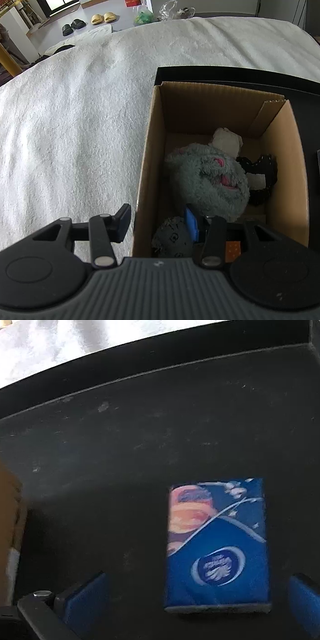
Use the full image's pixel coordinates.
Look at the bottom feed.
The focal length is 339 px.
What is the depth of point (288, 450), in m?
0.200
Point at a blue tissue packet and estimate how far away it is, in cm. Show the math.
Pixel: (217, 543)
Endpoints: (168, 545), (267, 544)
Apparent size = sqrt((267 - 168)^2 + (545 - 544)^2) = 99 px
Real size ≈ 4.7 cm
Distance from the camera = focal length * real size / apparent size = 339 * 4.7 / 99 = 16.1 cm
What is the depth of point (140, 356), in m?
0.252
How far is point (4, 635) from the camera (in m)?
0.078
